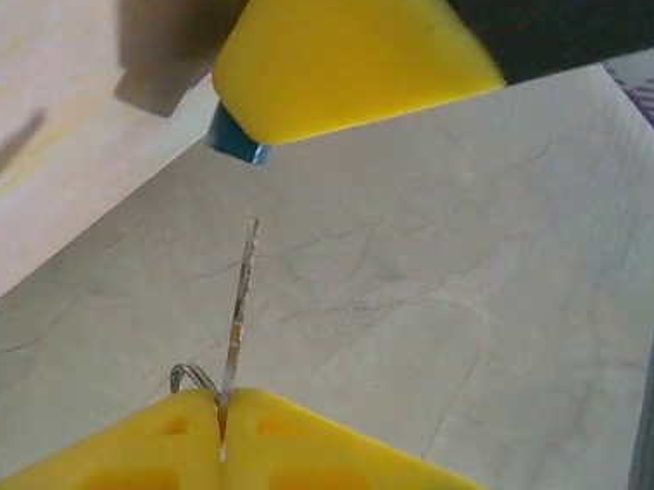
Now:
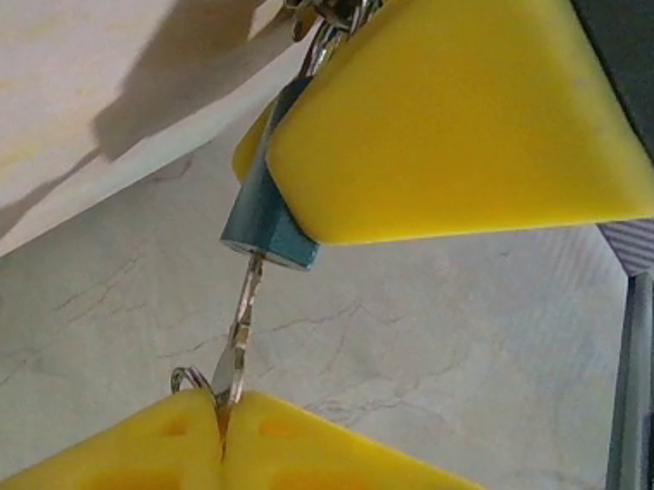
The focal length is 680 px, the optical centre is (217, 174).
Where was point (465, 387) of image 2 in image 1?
[492, 282]
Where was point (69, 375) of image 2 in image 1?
[124, 296]
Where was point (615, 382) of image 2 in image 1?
out of view
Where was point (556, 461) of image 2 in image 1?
[594, 341]
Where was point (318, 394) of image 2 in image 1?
[344, 297]
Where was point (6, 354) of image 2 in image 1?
[72, 284]
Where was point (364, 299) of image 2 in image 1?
[386, 213]
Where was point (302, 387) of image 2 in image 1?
[329, 292]
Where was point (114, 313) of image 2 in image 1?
[156, 246]
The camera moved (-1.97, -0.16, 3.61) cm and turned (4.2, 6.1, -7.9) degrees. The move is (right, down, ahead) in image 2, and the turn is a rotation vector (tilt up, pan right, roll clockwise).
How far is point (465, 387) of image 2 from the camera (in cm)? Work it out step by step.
Same point in image 1: (492, 282)
Lens distortion: small
With the camera's turn undone = (492, 282) rotated by (-4.2, -6.1, 7.9) degrees = (395, 360)
Shift in x = 395 - 465 = -70 px
Pixels from centre = 395 - 217 = 178 px
Depth = (focal length × move right - pixels from centre × move ahead) / shift = (680 × (-1.97) - 178 × 3.61) / (-70) = (-1339.6 - 642.58) / (-70) = -1982.18 / (-70) = 28.3 cm
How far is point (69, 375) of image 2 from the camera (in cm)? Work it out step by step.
Same point in image 1: (124, 296)
Lens distortion: small
With the camera's turn undone = (124, 296) rotated by (-4.2, -6.1, 7.9) degrees = (27, 332)
Shift in y = 332 - 375 = -43 px
Pixels from centre = 332 - 174 = 158 px
Depth = (focal length × move down - pixels from centre × move ahead) / shift = (680 × (-0.16) - 158 × 3.61) / (-43) = (-108.8 - 570.38) / (-43) = -679.18 / (-43) = 15.8 cm
